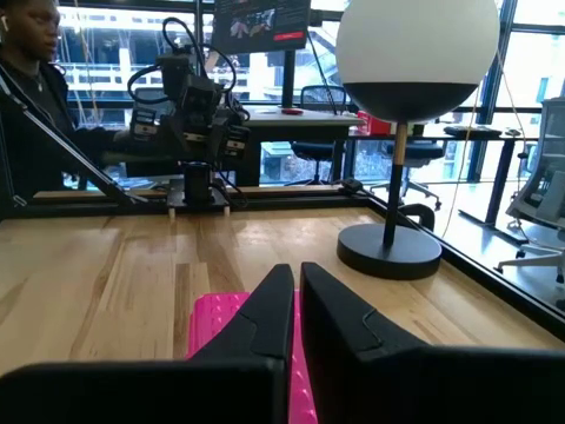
What's the depth to the spot at (67, 210)?
(A) 0.675 m
(B) 0.455 m
(C) 0.306 m
A
The spot at (212, 292) from the spot at (14, 172), distance?
(A) 0.484 m
(B) 0.821 m
A
Is the spot at (160, 116) less than 0.78 m away from where the picture was taken?
(A) No
(B) Yes
B
